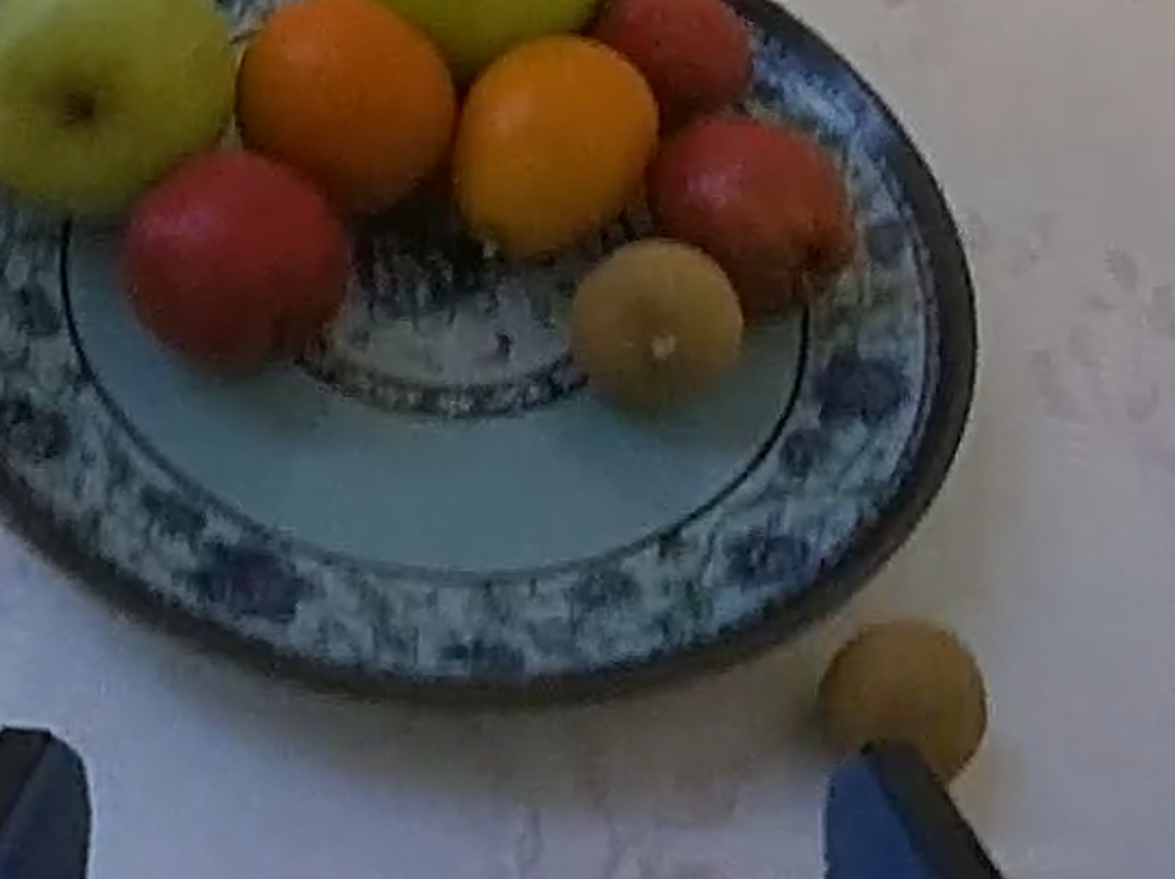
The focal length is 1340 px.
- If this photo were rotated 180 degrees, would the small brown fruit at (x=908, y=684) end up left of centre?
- Yes.
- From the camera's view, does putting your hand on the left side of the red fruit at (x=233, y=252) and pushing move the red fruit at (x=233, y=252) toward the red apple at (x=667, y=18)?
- Yes.
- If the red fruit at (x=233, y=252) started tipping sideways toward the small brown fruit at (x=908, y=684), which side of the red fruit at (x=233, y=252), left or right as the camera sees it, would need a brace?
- Right.
